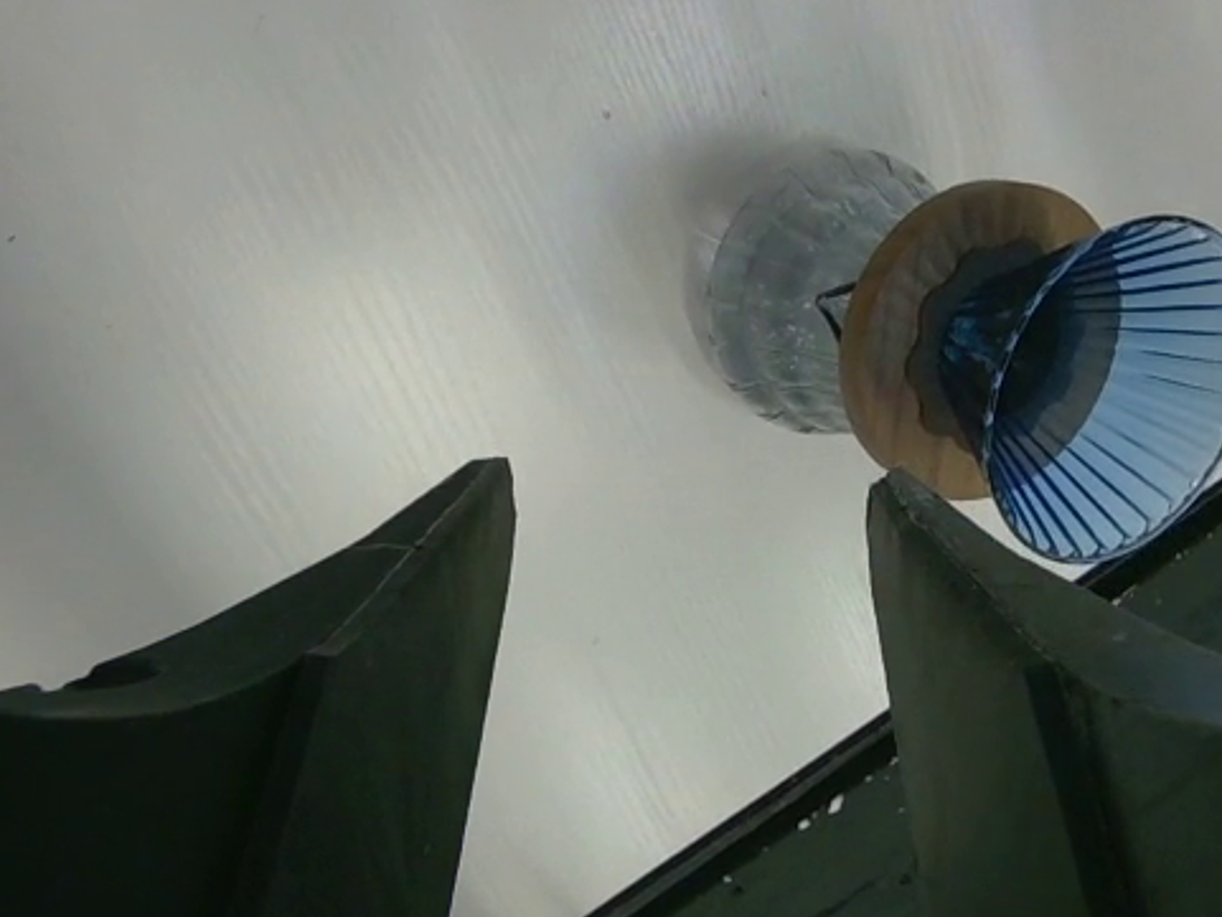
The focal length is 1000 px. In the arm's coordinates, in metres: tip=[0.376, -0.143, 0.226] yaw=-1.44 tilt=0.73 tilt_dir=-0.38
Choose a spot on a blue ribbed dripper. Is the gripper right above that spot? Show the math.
Blue ribbed dripper: at (1098, 364)
Going straight down, the gripper lands at: (443, 288)
Error right in the picture ≈ 0.182 m
Error up in the picture ≈ -0.021 m
Picture right, in the arm's axes = (cos(yaw), sin(yaw)) = (cos(-1.44), sin(-1.44)) = (0.130, -0.991)
Picture up, in the arm's axes = (-sin(yaw), cos(yaw)) = (0.991, 0.130)
Move = error right × picture right + error up × picture up = 0.182 × (0.130, -0.991) + (-0.021) × (0.991, 0.130) = (0.003, -0.183) m
Goal = tip + move = (0.376, -0.143) + (0.003, -0.183) = (0.379, -0.326) m
Length of the move = √(0.003² + (-0.183)²) = 0.183 m
Lined up (within 0.02 m)? 0.183 ≥ 0.02, so no
